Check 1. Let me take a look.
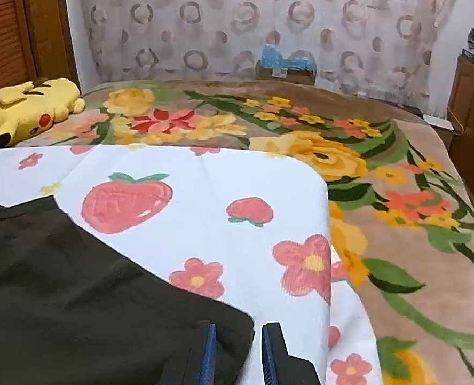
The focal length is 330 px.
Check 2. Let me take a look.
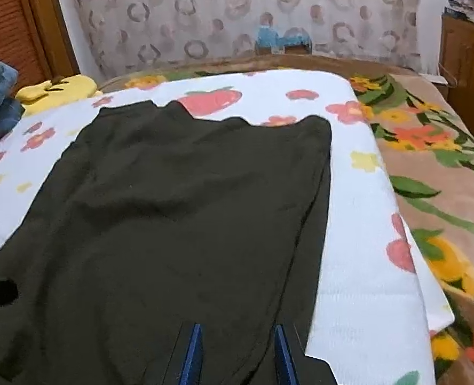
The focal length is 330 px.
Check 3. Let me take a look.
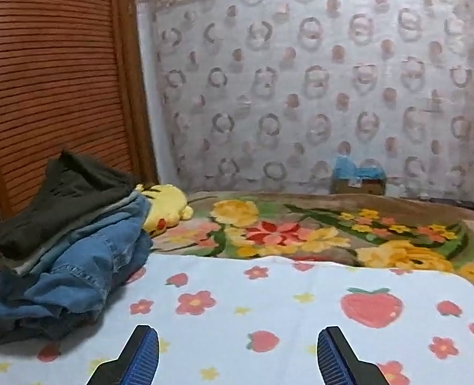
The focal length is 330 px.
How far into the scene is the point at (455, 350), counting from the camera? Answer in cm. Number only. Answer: 26.0
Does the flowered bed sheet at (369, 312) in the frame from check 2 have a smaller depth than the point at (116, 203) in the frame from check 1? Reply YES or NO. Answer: YES
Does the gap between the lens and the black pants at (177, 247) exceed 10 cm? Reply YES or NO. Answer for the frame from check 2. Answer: YES
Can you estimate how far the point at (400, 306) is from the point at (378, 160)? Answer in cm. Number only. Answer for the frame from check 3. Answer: 175.9
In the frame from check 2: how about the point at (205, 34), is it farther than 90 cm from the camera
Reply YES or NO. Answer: YES
